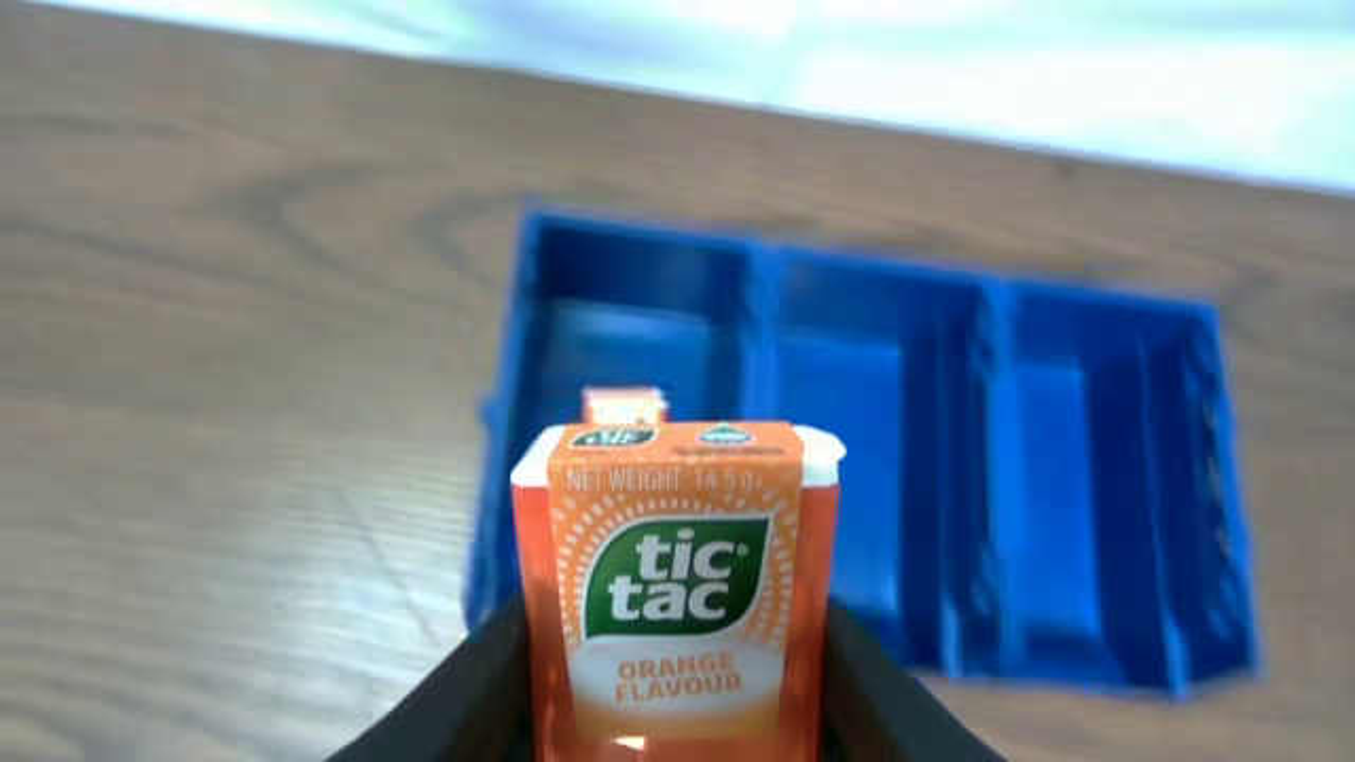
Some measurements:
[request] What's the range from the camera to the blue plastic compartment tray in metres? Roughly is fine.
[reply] ~0.34m
